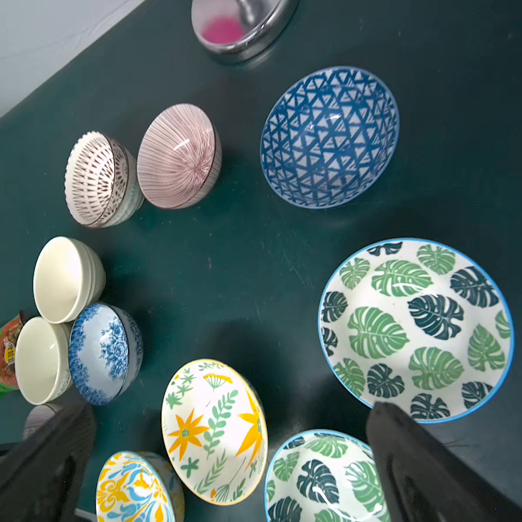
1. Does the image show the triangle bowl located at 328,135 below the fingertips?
No.
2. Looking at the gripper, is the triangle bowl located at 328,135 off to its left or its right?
Right.
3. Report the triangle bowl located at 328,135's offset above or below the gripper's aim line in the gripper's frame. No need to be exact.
0.06 m up.
